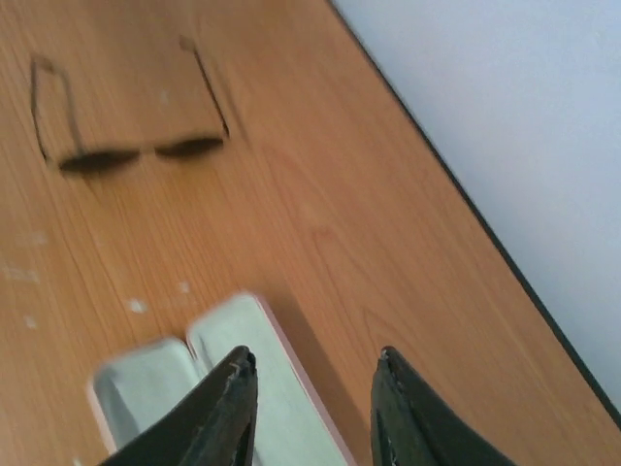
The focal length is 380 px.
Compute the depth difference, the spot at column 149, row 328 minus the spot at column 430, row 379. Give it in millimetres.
Approx. -53 mm
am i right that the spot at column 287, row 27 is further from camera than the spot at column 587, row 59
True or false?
True
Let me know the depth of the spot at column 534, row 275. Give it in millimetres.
Approx. 468 mm
